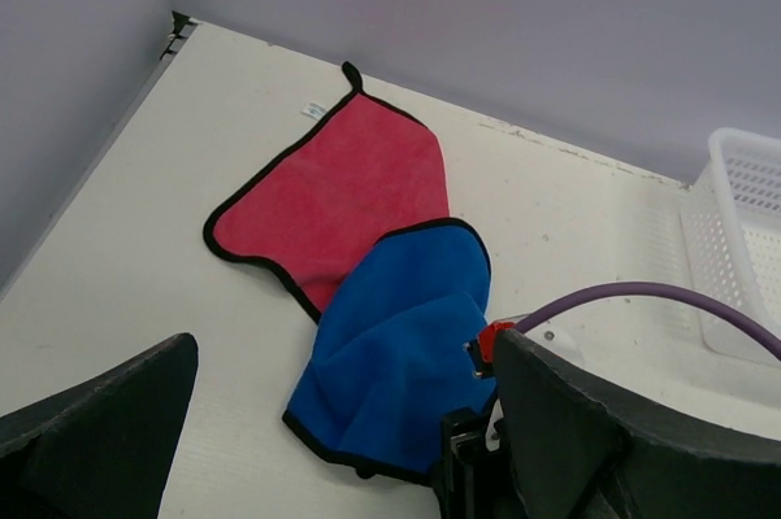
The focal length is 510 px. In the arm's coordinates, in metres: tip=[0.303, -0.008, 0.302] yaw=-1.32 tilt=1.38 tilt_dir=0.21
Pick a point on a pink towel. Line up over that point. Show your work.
Pink towel: pixel (363, 177)
Going straight down, the gripper lands at: (291, 472)
Error right in the image: about 0.054 m
Error up in the image: about 0.296 m
Image right, in the arm's axes = (cos(yaw), sin(yaw)) = (cos(-1.32), sin(-1.32)) = (0.248, -0.969)
Image up, in the arm's axes = (-sin(yaw), cos(yaw)) = (0.969, 0.248)
Move = error right * image right + error up * image up = 0.054 * (0.248, -0.969) + 0.296 * (0.969, 0.248) = (0.300, 0.021) m
Goal = tip + move = (0.303, -0.008) + (0.300, 0.021) = (0.603, 0.013) m
Length of the move = sqrt(0.300^2 + 0.021^2) = 0.301 m
Lined up to begin with (within 0.02 m)? 0.301 >= 0.02, so no
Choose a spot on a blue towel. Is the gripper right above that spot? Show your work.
Blue towel: pixel (389, 367)
Going straight down, the gripper lands at: (291, 472)
Error right in the image: about 0.066 m
Error up in the image: about 0.070 m
Image right, in the arm's axes = (cos(yaw), sin(yaw)) = (cos(-1.32), sin(-1.32)) = (0.248, -0.969)
Image up, in the arm's axes = (-sin(yaw), cos(yaw)) = (0.969, 0.248)
Move = error right * image right + error up * image up = 0.066 * (0.248, -0.969) + 0.070 * (0.969, 0.248) = (0.084, -0.047) m
Goal = tip + move = (0.303, -0.008) + (0.084, -0.047) = (0.387, -0.055) m
Length of the move = sqrt(0.084^2 + (-0.047)^2) = 0.096 m
Lined up (within 0.02 m)? 0.096 >= 0.02, so no
